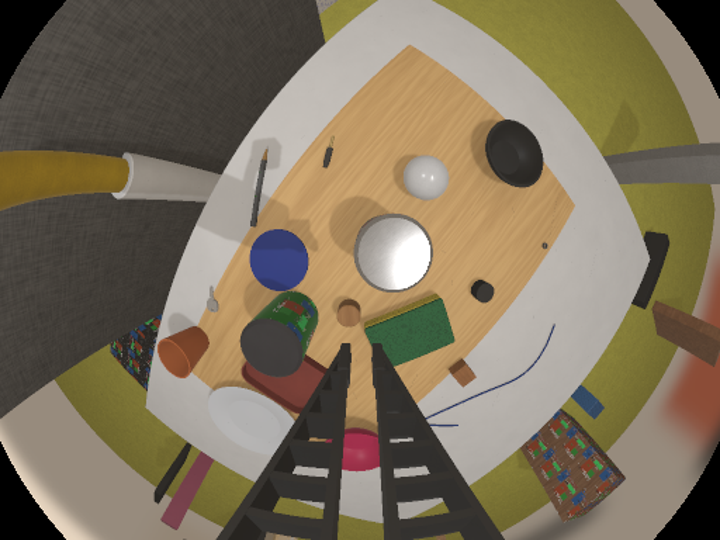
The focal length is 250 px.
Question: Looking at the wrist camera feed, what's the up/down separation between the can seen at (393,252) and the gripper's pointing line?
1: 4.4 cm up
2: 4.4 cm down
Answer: 1

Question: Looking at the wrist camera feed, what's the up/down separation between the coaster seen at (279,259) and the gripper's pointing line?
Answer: 1.7 cm up

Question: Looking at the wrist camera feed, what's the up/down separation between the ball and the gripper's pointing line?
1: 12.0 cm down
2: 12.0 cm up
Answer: 2

